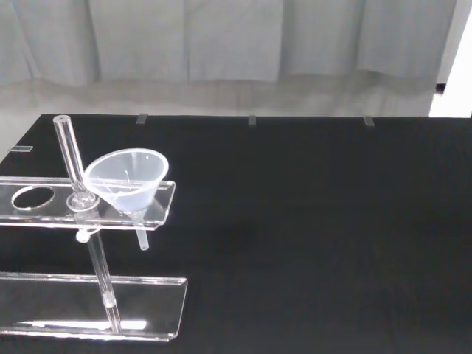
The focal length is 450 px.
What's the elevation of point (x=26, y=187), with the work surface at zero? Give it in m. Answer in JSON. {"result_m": 0.183}
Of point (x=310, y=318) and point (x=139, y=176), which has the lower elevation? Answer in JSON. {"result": "point (x=310, y=318)"}
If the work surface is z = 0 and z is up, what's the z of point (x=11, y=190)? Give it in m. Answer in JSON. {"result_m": 0.183}
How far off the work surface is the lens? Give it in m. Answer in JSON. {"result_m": 0.499}
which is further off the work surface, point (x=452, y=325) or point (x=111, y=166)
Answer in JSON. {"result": "point (x=111, y=166)"}
